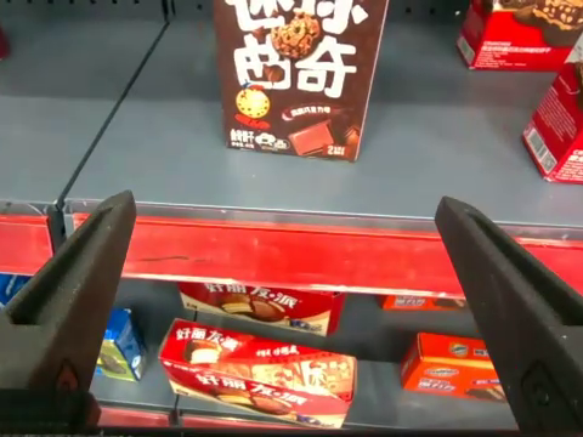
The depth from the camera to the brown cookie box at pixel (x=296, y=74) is 9.2 inches.
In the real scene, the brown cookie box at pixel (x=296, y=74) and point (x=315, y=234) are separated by 3.7 inches, point to point.
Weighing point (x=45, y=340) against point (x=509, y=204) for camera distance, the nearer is point (x=45, y=340).
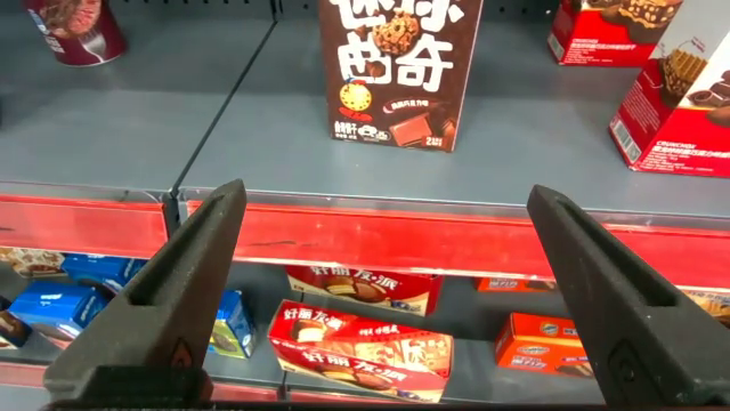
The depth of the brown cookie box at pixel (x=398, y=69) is 9.2 inches.
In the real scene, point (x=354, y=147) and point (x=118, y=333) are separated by 8.6 inches, point to point.
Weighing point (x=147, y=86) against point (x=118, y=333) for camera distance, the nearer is point (x=118, y=333).
